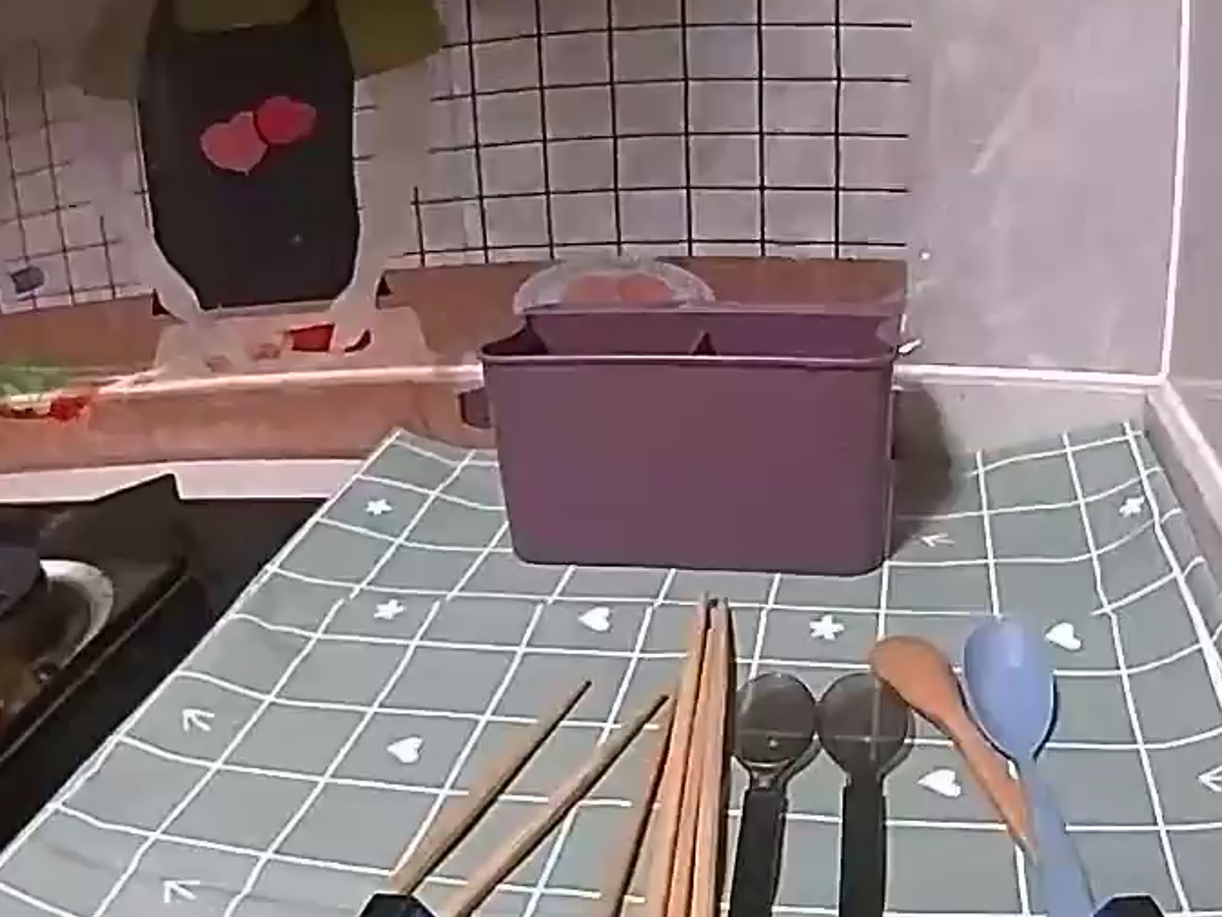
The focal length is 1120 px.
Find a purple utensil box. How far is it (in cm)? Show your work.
Location: (710, 438)
Edge pixels: (494, 433), (890, 442)
Span in pixels = √((890 - 494)² + (442 - 433)²) = 396 px
True span ≈ 18.2 cm
Distance from the camera = focal length · true span / span in pixels = 1120 · 18.2 / 396 = 51.5 cm
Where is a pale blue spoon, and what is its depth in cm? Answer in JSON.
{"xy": [1014, 683], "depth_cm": 40.9}
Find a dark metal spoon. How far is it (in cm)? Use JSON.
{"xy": [861, 725], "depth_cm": 40.9}
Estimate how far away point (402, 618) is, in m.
0.488
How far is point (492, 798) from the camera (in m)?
0.380
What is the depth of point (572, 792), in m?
0.378
